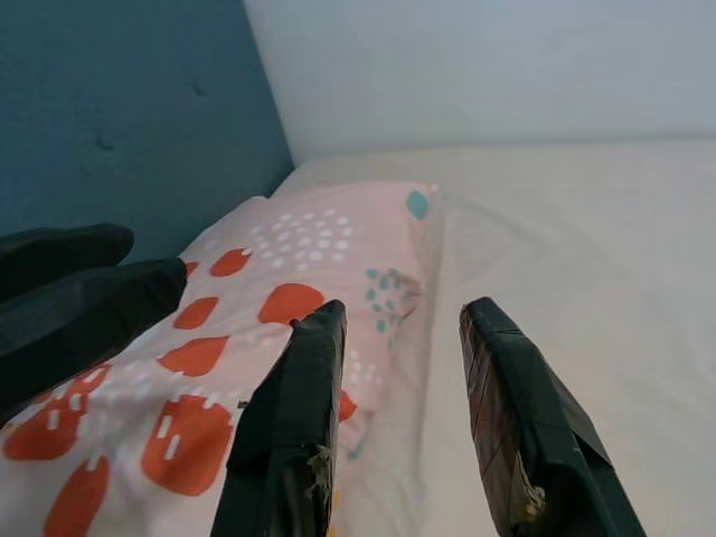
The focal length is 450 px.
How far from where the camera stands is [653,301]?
0.502m

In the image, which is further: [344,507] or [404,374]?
[404,374]

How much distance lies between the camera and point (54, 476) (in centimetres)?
32.1

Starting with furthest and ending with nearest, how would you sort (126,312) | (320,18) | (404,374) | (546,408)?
(320,18) > (404,374) > (126,312) > (546,408)

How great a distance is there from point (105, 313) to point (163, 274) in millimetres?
24

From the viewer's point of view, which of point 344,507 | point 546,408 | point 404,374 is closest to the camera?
point 546,408

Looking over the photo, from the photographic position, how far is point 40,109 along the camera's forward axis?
0.480m

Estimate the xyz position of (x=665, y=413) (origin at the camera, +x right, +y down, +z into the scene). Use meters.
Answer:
(0.274, 0.134, 0.404)

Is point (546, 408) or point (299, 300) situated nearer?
point (546, 408)

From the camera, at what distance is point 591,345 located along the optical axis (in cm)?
47.4

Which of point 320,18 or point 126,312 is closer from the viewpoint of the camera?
point 126,312

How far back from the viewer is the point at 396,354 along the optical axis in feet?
1.650

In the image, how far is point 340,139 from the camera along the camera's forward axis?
3.056ft

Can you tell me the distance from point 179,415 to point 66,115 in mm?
383

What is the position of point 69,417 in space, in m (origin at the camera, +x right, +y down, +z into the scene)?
(-0.219, 0.116, 0.340)

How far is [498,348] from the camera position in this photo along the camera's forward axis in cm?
8.0

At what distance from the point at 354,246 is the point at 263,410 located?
41.7 centimetres

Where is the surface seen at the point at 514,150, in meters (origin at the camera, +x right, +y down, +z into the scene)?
(0.286, -0.210, 0.835)

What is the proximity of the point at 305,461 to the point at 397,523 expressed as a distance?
373mm

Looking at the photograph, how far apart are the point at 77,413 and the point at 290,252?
23.2 cm

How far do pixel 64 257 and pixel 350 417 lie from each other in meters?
0.271

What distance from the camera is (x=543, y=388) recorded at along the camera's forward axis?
0.071 metres

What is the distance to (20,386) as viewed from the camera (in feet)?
0.344
